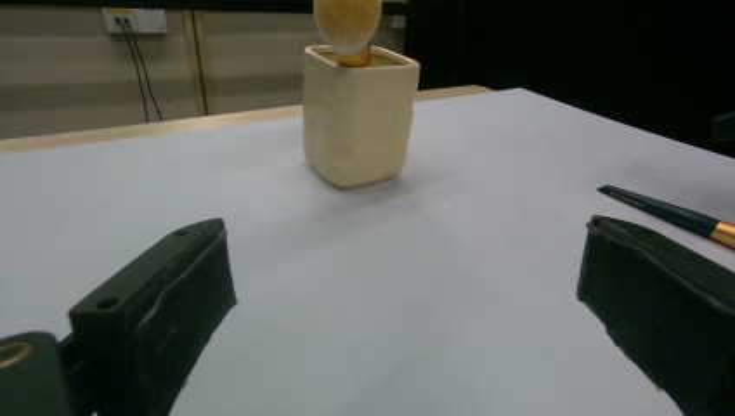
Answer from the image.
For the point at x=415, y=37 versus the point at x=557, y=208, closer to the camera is the point at x=557, y=208.
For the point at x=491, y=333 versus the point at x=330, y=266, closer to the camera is the point at x=491, y=333.
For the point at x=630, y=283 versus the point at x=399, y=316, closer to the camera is the point at x=630, y=283.
